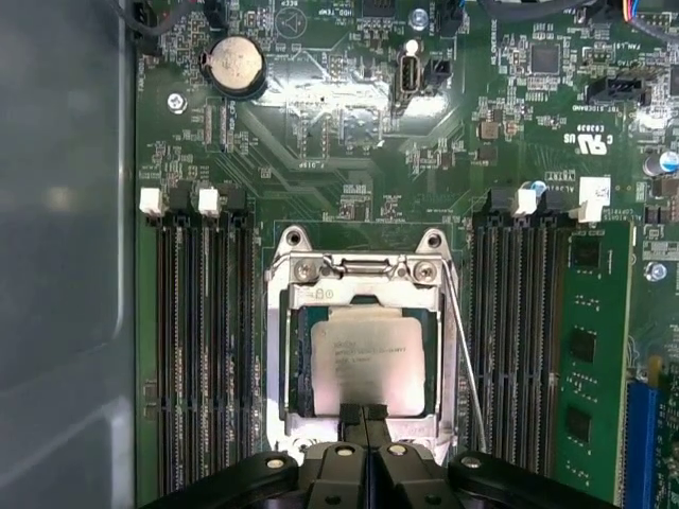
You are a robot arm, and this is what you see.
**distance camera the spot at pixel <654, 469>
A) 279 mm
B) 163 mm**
B

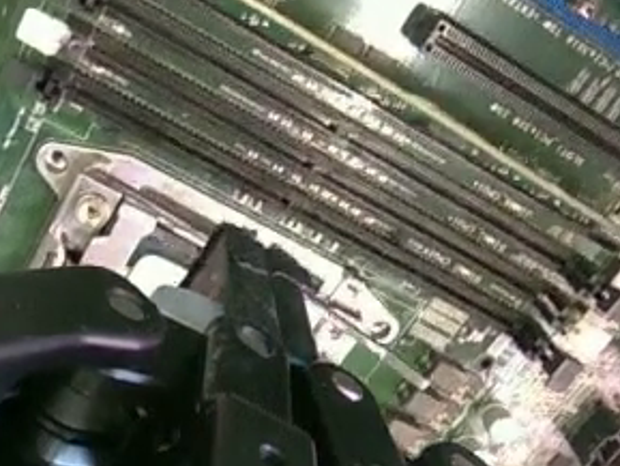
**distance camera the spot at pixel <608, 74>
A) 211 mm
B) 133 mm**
A

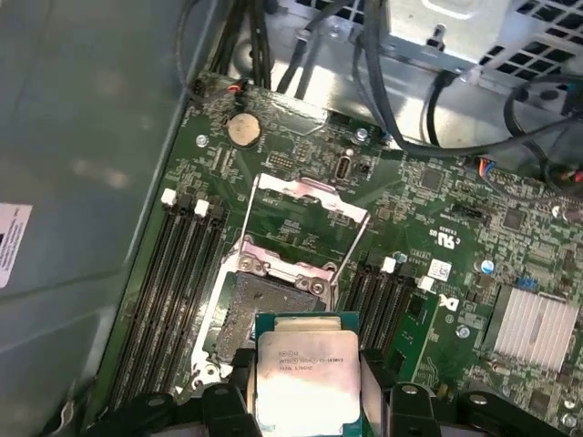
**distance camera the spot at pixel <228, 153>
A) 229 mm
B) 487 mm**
A

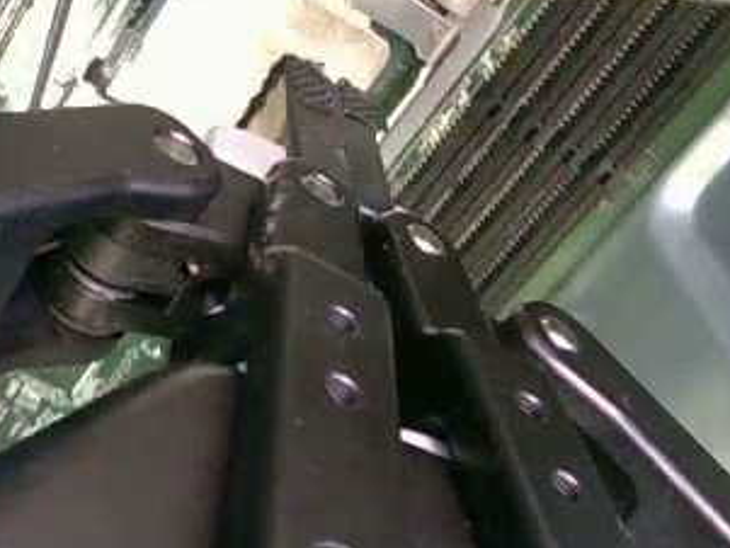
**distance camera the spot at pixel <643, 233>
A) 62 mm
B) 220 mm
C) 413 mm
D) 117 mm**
B

